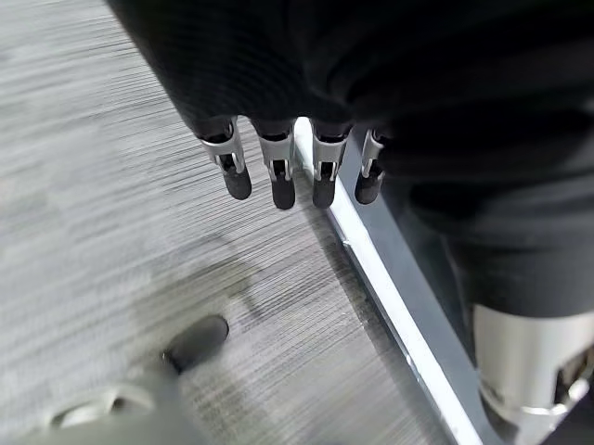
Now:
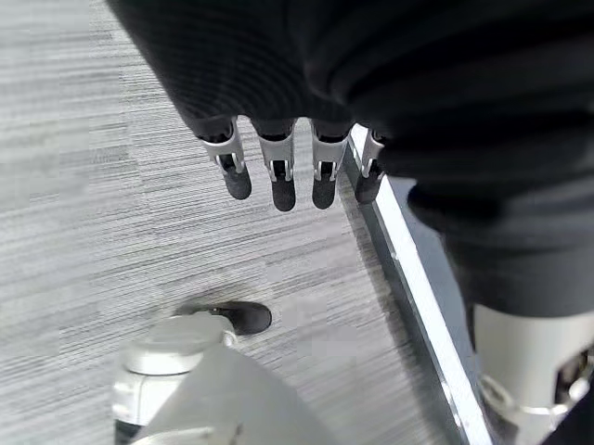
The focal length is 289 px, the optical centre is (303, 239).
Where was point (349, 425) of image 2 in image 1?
[341, 442]
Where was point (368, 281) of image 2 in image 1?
[341, 291]
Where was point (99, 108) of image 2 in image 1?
[5, 156]
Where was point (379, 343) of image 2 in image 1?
[361, 353]
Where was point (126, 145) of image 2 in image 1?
[45, 193]
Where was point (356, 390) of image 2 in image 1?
[344, 406]
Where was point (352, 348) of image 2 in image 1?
[334, 364]
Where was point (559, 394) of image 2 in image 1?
on the gripper
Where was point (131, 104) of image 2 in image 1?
[40, 142]
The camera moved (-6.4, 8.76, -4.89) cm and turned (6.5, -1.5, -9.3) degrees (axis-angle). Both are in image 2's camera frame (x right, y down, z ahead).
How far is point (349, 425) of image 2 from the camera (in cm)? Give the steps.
Same point in image 1: (341, 442)
Lens distortion: small
With the camera's turn undone = (341, 442) rotated by (-6.5, 1.5, 9.3) degrees = (313, 501)
Disparity in y = 501 - 425 = 76 px
Pixels from centre = 501 - 239 = 262 px
Depth = (focal length * move down - pixels from centre * move ahead) / disparity = (289 * 8.76 - 262 * (-4.89)) / 76 = (2531.64 - (-1281.18)) / 76 = 3812.82 / 76 = 50.2 cm
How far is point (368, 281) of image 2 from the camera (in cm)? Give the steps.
Same point in image 1: (341, 291)
Lens distortion: small
With the camera's turn undone = (341, 291) rotated by (-6.5, 1.5, 9.3) degrees = (338, 332)
Disparity in y = 332 - 281 = 51 px
Pixels from centre = 332 - 239 = 93 px
Depth = (focal length * move down - pixels from centre * move ahead) / disparity = (289 * 8.76 - 93 * (-4.89)) / 51 = (2531.64 - (-454.77)) / 51 = 2986.41 / 51 = 58.6 cm
